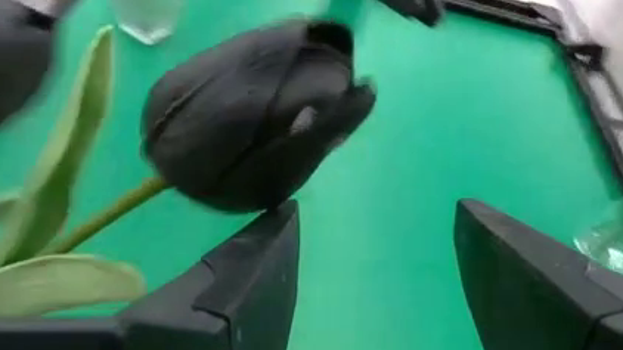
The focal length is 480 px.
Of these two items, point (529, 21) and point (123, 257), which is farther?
point (529, 21)

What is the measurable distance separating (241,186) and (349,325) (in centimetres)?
33.1

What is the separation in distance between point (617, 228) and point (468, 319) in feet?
0.663

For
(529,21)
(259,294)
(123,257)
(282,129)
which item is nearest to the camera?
(259,294)

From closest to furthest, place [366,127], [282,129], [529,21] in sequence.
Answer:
[282,129] < [366,127] < [529,21]

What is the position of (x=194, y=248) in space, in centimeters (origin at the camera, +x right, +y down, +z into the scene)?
(-10.2, 6.4, 42.5)

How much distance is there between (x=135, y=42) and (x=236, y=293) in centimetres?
57.4

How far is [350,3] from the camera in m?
0.736

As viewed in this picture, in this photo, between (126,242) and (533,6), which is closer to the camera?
(126,242)

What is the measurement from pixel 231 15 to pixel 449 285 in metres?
0.449

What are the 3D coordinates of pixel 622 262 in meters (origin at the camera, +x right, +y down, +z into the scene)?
(0.330, 0.092, 0.495)

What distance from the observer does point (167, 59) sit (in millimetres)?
567

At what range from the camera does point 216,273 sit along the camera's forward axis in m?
0.072

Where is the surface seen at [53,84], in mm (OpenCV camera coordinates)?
(-270, -95, 505)

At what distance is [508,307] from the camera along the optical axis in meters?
0.082

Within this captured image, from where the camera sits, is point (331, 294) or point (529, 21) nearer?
point (331, 294)

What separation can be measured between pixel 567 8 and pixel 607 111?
2779 millimetres

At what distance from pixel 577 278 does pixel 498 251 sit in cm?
1.7

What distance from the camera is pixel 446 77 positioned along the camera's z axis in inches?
26.14

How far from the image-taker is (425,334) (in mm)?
419

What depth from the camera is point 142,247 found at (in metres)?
0.416

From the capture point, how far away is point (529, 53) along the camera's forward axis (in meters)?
0.756

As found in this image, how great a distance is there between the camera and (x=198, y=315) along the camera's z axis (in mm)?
61
